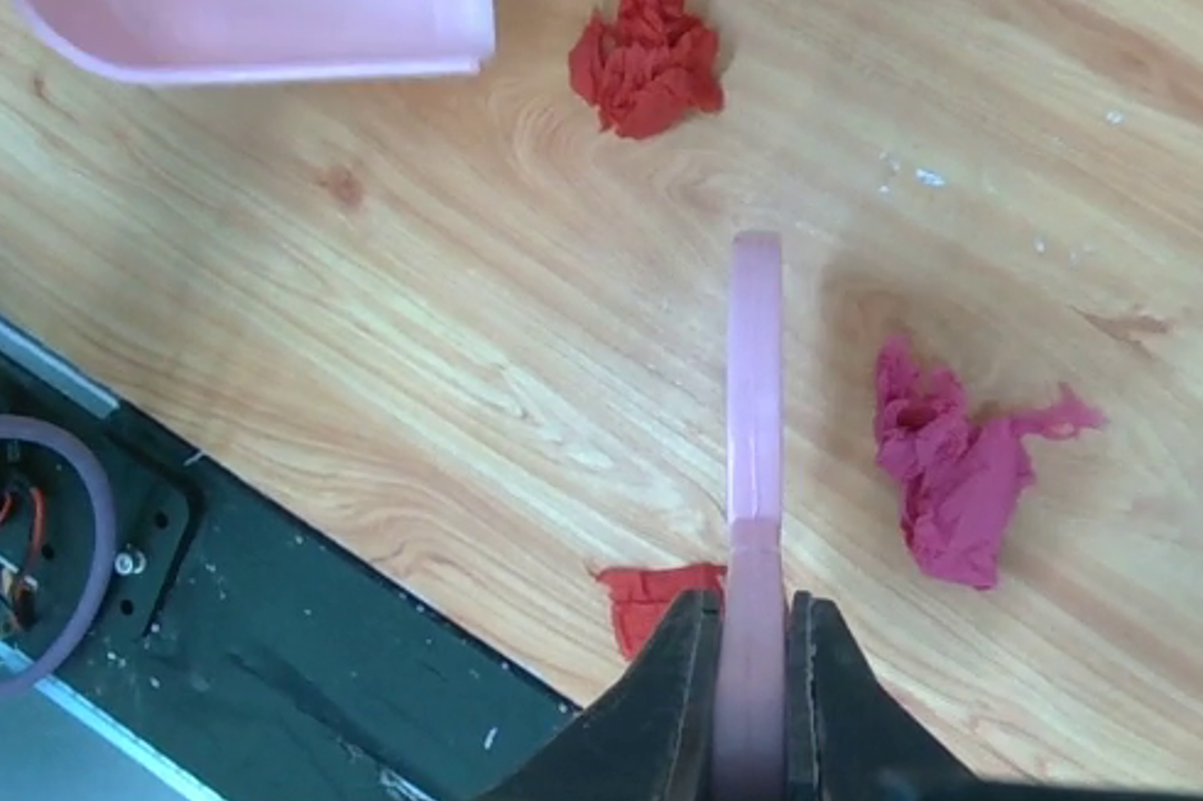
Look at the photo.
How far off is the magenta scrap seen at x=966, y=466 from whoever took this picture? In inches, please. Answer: 12.4 inches
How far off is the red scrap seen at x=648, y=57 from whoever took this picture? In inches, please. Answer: 12.0 inches
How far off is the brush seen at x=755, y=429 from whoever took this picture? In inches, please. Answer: 6.1 inches
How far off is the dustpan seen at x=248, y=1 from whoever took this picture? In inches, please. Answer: 11.9 inches
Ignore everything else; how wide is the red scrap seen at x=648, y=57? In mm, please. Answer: 45 millimeters
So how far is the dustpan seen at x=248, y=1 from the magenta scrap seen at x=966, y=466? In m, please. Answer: 0.249 meters
